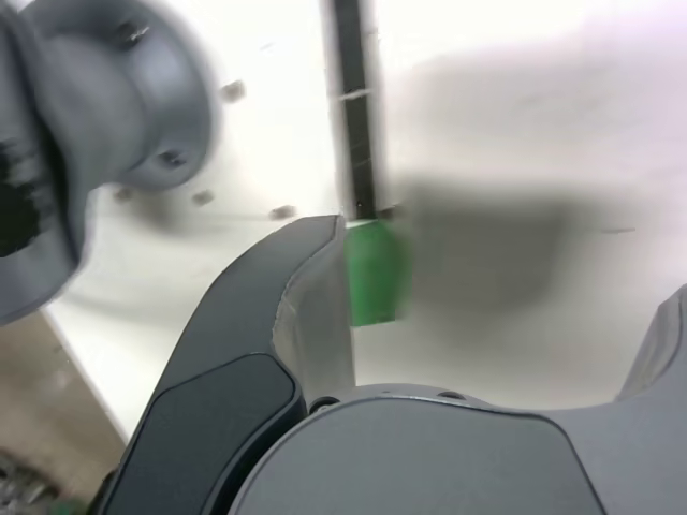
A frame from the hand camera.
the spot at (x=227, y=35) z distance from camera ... 19.7 cm
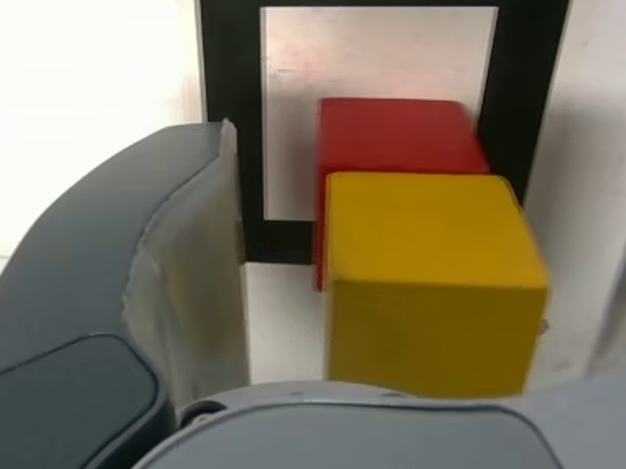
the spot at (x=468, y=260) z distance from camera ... 12.3 cm
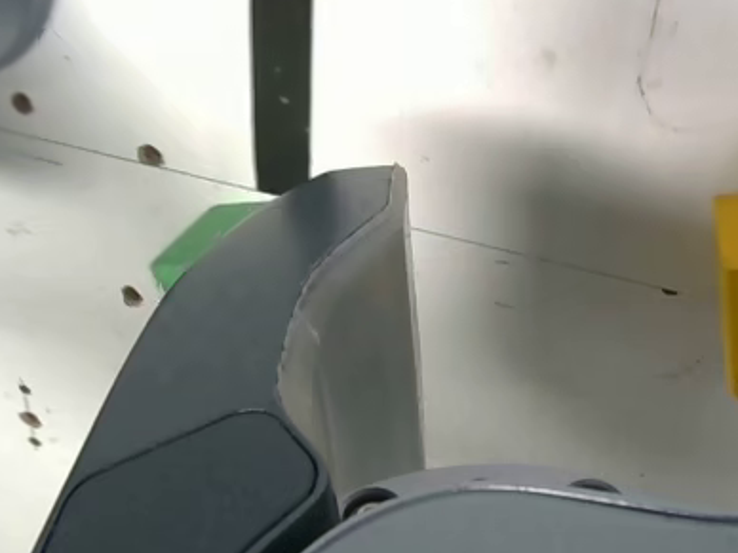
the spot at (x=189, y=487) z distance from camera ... 7.0 cm
